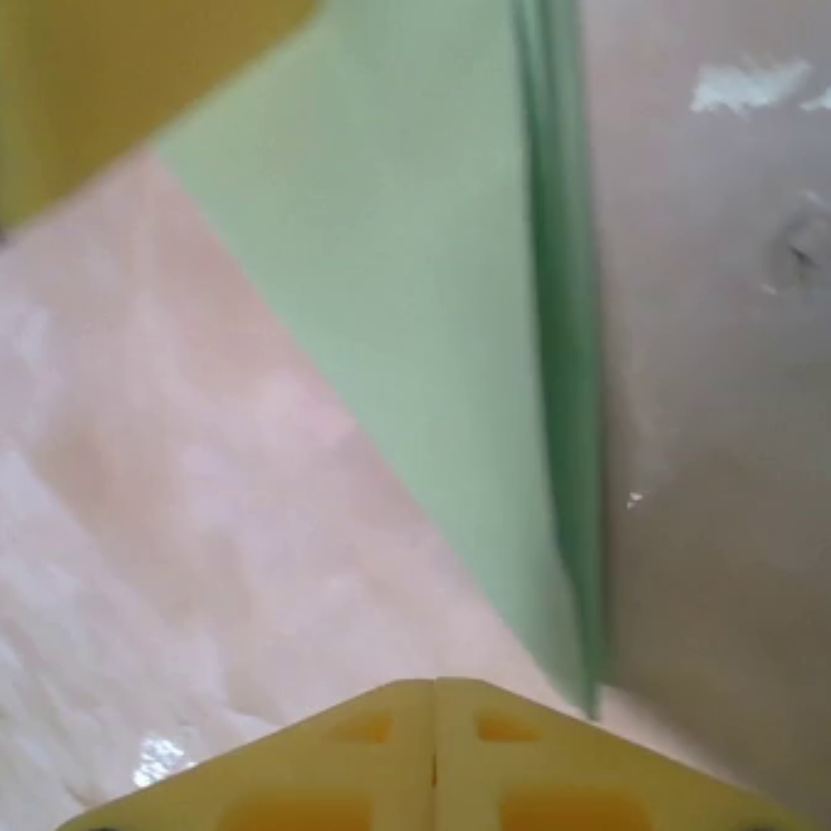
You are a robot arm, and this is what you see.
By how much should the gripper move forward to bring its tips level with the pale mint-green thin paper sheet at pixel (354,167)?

around 3.3 cm

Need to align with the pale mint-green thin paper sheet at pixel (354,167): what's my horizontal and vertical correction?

0.9 cm to the left, 4.6 cm up

